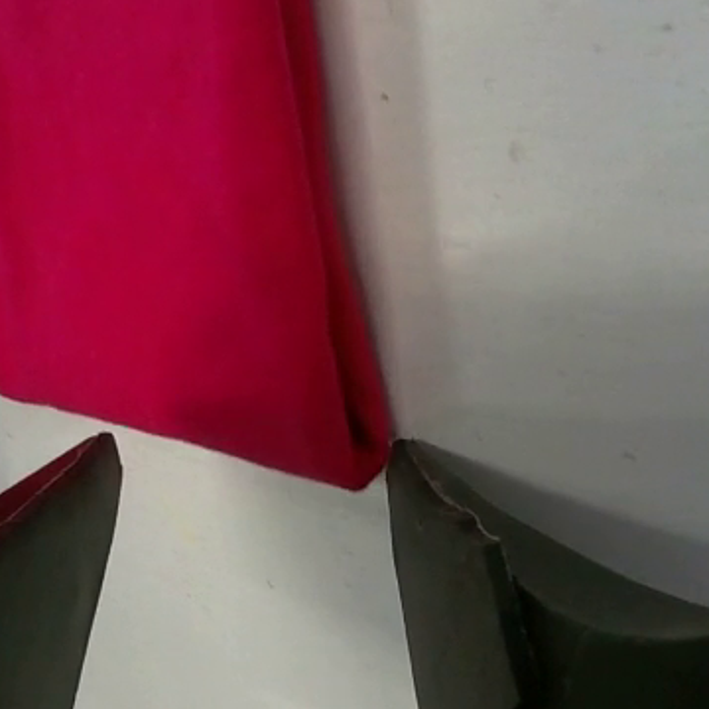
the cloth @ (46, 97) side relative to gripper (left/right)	left
